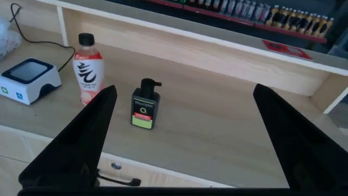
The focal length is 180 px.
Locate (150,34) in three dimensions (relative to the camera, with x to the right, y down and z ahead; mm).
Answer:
(-95, -261, 733)

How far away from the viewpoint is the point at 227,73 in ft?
2.580

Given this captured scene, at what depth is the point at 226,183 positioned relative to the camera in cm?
40.8

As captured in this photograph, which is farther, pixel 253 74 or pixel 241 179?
pixel 253 74

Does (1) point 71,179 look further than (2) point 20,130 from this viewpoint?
No

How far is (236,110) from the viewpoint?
2.025ft

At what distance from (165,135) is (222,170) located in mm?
164

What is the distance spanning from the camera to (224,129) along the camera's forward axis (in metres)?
0.536

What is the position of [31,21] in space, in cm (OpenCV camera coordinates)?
(-61.6, -33.1, 77.7)

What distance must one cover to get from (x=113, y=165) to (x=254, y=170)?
343 millimetres

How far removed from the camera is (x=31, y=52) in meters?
0.639

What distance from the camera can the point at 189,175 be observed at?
0.406 meters

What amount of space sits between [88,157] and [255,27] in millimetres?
2306

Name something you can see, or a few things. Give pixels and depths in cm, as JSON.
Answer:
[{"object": "drink bottle", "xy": [88, 68], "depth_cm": 37.1}, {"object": "pump bottle", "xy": [144, 106], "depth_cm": 42.3}, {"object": "scanner", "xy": [27, 79], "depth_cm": 44.8}]

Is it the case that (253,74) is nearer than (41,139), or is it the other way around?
(41,139)

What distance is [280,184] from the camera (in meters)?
0.433

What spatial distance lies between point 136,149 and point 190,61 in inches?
18.77

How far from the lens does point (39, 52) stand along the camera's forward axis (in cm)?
64.7
